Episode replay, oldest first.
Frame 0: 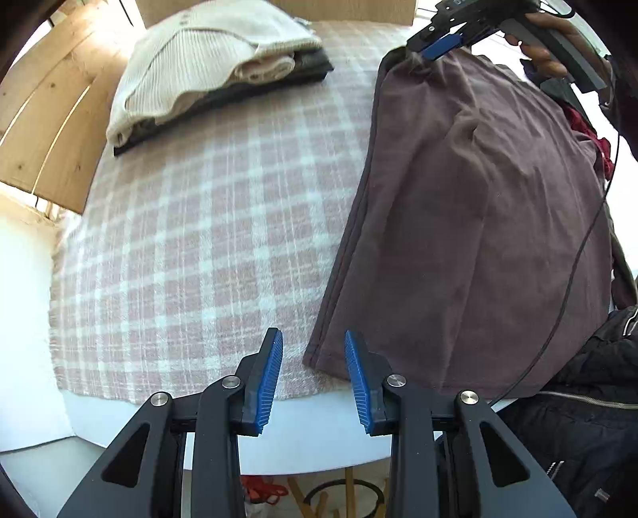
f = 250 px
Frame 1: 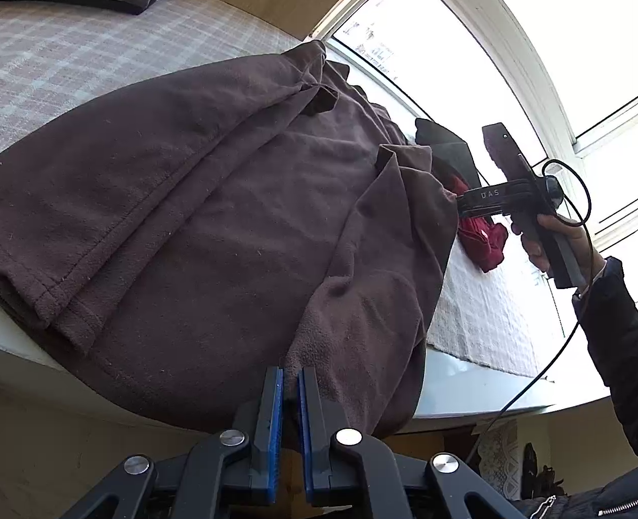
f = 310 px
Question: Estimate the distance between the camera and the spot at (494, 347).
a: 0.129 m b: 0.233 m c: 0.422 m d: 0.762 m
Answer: c

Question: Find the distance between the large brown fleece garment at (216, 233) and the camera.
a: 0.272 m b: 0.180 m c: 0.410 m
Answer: b

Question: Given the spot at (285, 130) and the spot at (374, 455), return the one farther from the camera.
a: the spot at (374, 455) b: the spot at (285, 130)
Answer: b

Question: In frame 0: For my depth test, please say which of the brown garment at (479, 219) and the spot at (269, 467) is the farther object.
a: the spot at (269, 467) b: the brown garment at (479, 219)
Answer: b

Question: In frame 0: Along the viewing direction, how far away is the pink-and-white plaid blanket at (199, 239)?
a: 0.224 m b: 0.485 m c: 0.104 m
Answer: a

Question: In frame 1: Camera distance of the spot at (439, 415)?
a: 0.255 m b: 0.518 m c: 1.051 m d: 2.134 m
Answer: a

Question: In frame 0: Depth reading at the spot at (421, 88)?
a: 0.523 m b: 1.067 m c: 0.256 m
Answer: c

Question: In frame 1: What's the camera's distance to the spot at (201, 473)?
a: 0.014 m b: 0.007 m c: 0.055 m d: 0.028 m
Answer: c

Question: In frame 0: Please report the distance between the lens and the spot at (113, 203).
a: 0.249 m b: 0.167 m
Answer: a

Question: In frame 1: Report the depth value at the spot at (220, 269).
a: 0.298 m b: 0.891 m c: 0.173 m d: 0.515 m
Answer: c

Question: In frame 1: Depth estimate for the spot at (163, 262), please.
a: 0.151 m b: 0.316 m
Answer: a

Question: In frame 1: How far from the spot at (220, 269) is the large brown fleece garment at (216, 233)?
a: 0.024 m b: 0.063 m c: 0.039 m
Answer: a

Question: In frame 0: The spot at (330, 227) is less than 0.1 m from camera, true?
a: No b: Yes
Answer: a

